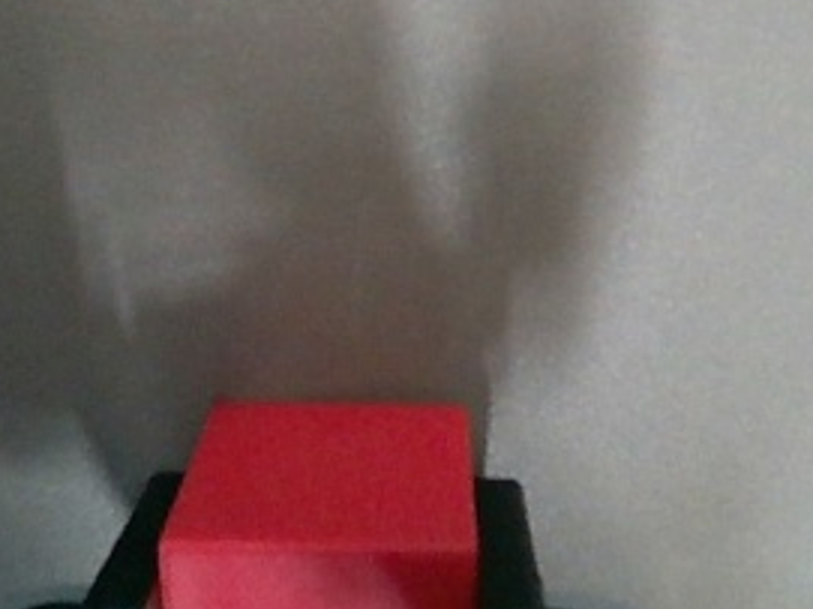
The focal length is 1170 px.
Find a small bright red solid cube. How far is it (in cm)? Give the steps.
Location: (322, 532)
Edge pixels: (163, 606), (475, 606)
Apparent span = 475 - 163 = 312 px
True span: about 3.6 cm
Distance from the camera = focal length * true span / apparent span = 1170 * 3.6 / 312 = 13.5 cm
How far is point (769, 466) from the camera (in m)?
0.18
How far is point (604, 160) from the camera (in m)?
0.16
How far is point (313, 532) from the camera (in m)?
0.14
